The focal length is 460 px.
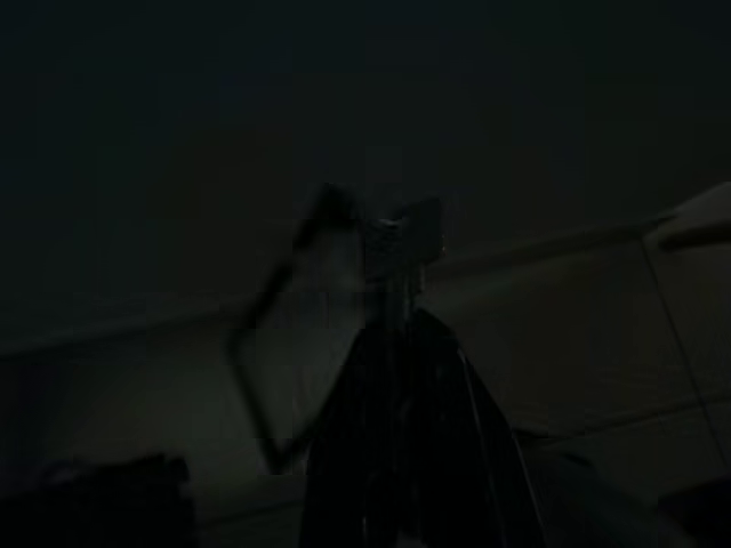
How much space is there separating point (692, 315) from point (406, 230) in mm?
808

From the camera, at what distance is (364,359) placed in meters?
0.089

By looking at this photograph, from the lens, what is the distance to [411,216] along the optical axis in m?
0.109

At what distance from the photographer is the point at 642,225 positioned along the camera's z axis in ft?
2.338

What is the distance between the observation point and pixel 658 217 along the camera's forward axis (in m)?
0.695

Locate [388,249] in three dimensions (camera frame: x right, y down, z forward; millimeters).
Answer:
(5, -5, 107)

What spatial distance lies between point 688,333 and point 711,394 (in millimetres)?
95

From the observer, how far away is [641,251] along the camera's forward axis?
75.4 cm

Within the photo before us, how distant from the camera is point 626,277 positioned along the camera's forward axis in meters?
0.738

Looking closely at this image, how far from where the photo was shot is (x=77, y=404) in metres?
0.734

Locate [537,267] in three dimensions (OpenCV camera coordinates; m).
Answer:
(0.279, -0.008, 0.750)

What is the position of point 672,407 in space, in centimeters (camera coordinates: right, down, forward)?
(46.7, 20.6, 69.4)

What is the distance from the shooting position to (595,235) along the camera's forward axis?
0.702 metres

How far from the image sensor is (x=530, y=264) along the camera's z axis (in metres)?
0.754
